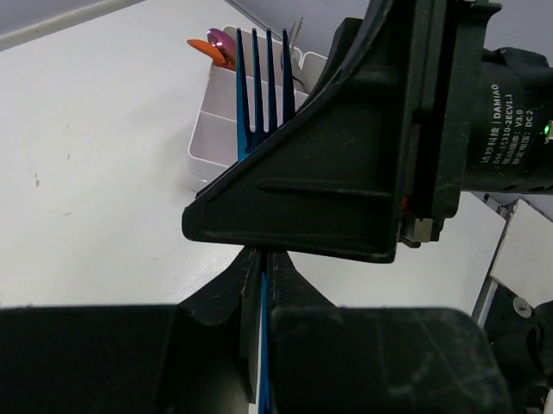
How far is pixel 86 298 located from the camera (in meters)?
0.329

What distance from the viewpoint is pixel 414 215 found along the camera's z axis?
0.414ft

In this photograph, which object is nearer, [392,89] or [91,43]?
[392,89]

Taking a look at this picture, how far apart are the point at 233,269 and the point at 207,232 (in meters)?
0.028

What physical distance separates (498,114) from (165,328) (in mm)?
138

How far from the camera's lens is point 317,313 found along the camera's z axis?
0.109ft

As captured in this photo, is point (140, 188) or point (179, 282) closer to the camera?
point (179, 282)

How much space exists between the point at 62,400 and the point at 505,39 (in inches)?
24.15

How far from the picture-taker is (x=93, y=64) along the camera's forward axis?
46.6cm

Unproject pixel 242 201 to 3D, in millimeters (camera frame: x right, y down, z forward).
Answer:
(-14, -4, 127)

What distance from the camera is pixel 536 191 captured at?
14.8 cm

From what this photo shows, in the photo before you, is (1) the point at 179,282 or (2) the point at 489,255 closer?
(1) the point at 179,282

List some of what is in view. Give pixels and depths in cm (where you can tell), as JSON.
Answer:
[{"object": "blue fork", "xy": [259, 86]}, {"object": "white divided container", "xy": [216, 121], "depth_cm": 37.3}, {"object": "orange spoon", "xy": [210, 47], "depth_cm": 34.9}]

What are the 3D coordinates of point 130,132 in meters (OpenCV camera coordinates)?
(-0.191, -0.102, 0.431)

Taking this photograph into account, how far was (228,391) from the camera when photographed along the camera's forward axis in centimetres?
6.7

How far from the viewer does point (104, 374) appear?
0.030 metres

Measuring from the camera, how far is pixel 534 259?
0.529 m

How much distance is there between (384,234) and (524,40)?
0.515 meters
